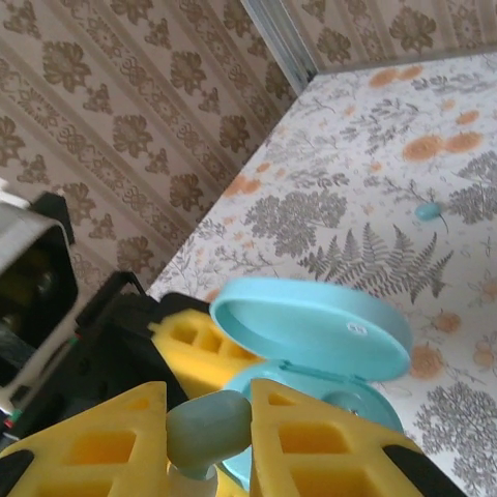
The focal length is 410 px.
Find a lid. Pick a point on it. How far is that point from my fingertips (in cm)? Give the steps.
Where the fingertips would meet: pixel (206, 402), depth ≈ 9.3 cm
Lid: pixel (330, 328), depth ≈ 11.4 cm
Ahead = object depth - fingertip depth = 11.4 - 9.3 = 2.1 cm
Right of the fingertips ≈ 3.5 cm
Down from the fingertips ≈ -1.3 cm
Total distance = √(ahead² + right² + down²) = √(2.1² + 3.5² + (-1.3)²) = 4.3 cm
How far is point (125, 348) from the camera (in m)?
0.168
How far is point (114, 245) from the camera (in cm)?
66.9
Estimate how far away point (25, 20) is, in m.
0.526
